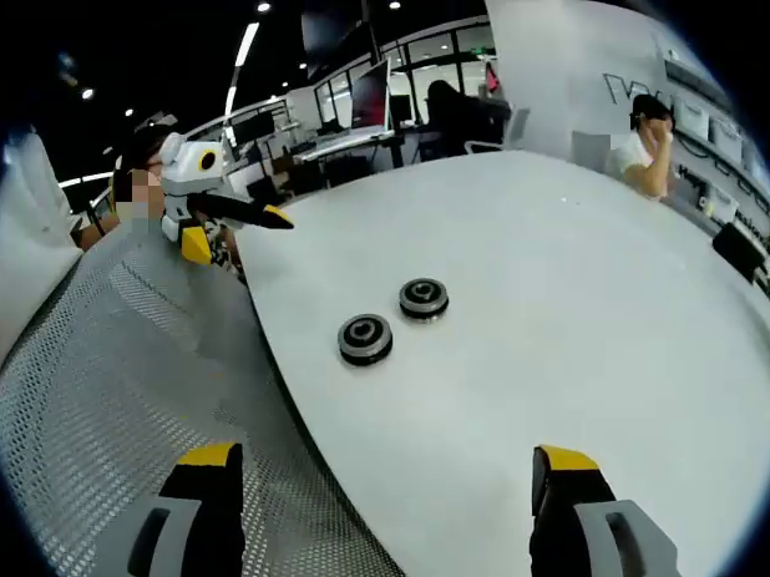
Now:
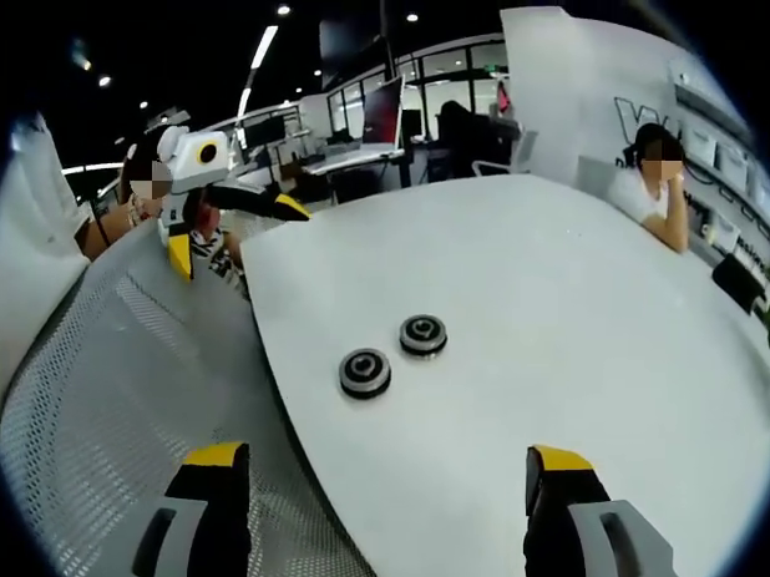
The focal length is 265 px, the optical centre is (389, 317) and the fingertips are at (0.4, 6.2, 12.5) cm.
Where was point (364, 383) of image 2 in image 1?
[364, 347]
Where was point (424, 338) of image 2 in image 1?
[424, 300]
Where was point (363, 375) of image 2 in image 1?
[362, 340]
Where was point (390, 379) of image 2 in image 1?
[391, 343]
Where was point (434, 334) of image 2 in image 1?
[434, 296]
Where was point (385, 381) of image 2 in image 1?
[386, 345]
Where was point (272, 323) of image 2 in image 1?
[269, 302]
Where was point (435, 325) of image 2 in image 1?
[435, 288]
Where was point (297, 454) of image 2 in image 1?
[301, 435]
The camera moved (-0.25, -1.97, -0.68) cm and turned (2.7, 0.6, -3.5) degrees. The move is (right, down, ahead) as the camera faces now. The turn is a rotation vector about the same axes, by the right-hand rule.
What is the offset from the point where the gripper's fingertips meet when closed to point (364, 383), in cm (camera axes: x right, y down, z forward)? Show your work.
Same point in image 1: (364, 347)
Lens distortion: small
With the camera's turn undone = (364, 347) rotated by (-2.7, -0.6, 3.5) degrees = (359, 358)
Disparity in y = 358 - 383 = -25 px
Pixels from centre = 358 - 317 = 41 px
Depth = (focal length * move down - pixels from centre * move ahead) / disparity = (265 * (-1.97) - 41 * (-0.68)) / (-25) = (-522.05 - (-27.88)) / (-25) = -494.17 / (-25) = 19.8 cm
Right of the camera = (x - centre x) * depth / focal length = (364 - 389) * 19.8 / 265 = -1.9 cm
Down from the camera = (y - centre y) * depth / focal length = (383 - 317) * 19.8 / 265 = 4.9 cm
Offset = (right, down, depth) - fingertips = (-1.9, 4.9, 19.8) - (0.4, 6.2, 12.5) = (-2.3, -1.3, 7.3) cm
Between the fingers? no
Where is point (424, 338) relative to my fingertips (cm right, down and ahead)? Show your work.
Same point in image 1: (424, 300)
Lens distortion: small
With the camera's turn undone = (424, 300) rotated by (-2.7, -0.6, 3.5) degrees = (422, 315)
Disparity in y = 315 - 338 = -23 px
Pixels from centre = 315 - 317 = -2 px
Depth = (focal length * move down - pixels from centre * move ahead) / disparity = (265 * (-1.97) - (-2) * (-0.68)) / (-23) = (-522.05 - 1.36) / (-23) = -523.41 / (-23) = 22.8 cm
Right of the camera = (x - centre x) * depth / focal length = (424 - 389) * 22.8 / 265 = 3.0 cm
Down from the camera = (y - centre y) * depth / focal length = (338 - 317) * 22.8 / 265 = 1.8 cm
Offset = (right, down, depth) - fingertips = (3.0, 1.8, 22.8) - (0.4, 6.2, 12.5) = (2.6, -4.4, 10.3) cm
Between the fingers? no
